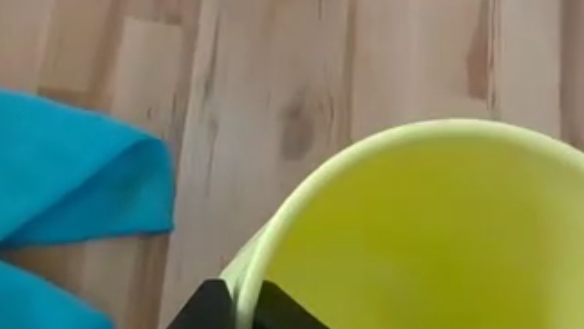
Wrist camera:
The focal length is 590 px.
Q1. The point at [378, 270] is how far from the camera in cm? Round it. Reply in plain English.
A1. Looks like 15 centimetres.

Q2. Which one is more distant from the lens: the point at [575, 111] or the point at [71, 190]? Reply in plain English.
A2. The point at [575, 111] is farther.

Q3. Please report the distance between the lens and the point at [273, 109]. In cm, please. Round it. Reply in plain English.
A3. Roughly 35 centimetres from the viewpoint.

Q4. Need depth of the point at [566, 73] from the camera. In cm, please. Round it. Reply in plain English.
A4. 39 centimetres.

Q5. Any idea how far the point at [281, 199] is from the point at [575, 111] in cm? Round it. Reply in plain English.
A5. Somewhere around 19 centimetres.

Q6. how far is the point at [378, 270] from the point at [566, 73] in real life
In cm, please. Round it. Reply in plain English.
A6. Around 29 centimetres, point to point.

